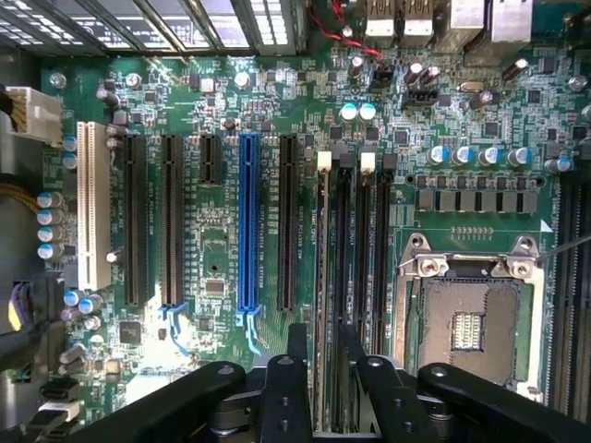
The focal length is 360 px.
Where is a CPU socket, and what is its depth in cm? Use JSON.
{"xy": [466, 323], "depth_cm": 18.8}
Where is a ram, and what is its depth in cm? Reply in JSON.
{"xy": [322, 278], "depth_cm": 19.0}
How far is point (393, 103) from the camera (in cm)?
18.6
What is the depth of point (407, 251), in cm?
18.9
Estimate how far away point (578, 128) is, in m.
0.182
